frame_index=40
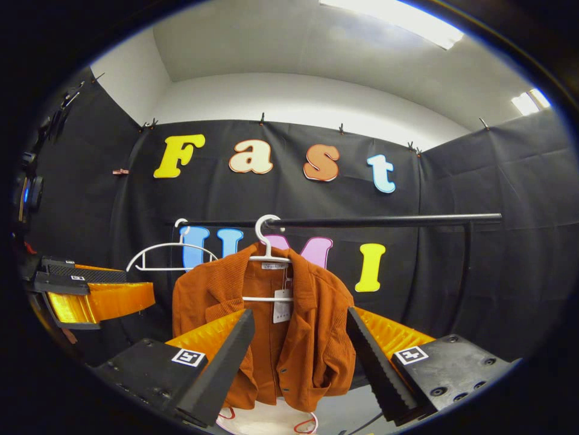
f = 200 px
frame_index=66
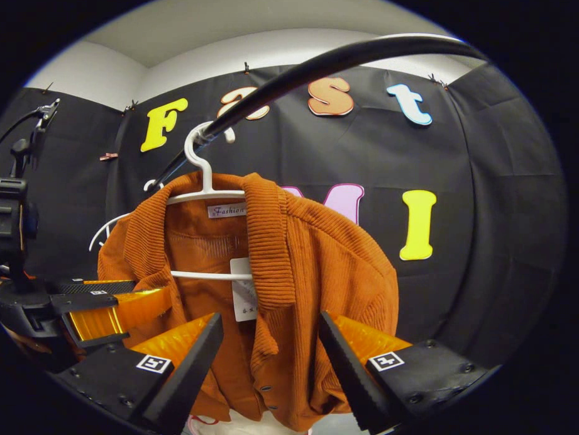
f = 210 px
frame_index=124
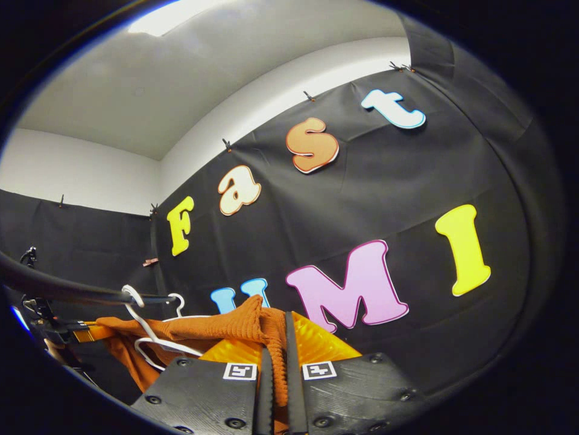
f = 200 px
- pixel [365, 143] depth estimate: 62.0 cm
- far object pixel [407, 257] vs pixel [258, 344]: pixel [407, 257]
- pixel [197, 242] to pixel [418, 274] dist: 92.0 cm
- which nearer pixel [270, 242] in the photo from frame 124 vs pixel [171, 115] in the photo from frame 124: pixel [270, 242] in the photo from frame 124
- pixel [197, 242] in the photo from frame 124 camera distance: 85.9 cm
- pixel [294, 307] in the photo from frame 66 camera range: 17.7 cm
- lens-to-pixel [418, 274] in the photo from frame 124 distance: 43.4 cm
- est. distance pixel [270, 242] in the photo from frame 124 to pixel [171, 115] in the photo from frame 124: 200.2 cm
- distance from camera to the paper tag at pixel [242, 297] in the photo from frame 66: 21.1 cm
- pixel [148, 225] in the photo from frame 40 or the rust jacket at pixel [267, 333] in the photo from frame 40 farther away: pixel [148, 225] in the photo from frame 40
